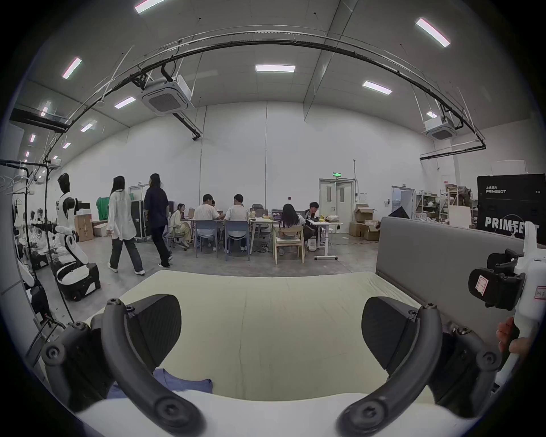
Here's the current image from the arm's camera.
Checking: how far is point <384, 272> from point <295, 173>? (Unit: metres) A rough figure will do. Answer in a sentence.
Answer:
The vector from point <384, 272> to point <295, 173> has a length of 5.3 m.
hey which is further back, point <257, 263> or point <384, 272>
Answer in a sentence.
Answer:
Between point <257, 263> and point <384, 272>, the object deeper in the scene is point <257, 263>.
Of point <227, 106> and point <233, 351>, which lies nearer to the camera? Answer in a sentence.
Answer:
Looking at point <227, 106> and point <233, 351>, the camera sits closer to point <233, 351>.
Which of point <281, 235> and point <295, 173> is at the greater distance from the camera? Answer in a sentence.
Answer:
Between point <281, 235> and point <295, 173>, the object deeper in the scene is point <295, 173>.
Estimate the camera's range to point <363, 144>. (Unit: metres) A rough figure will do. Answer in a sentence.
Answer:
From the viewpoint of this photo, point <363, 144> is 5.8 m away.
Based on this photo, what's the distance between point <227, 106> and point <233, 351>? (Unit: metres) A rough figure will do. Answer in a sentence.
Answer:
From point <227, 106> to point <233, 351> it is 7.5 m.
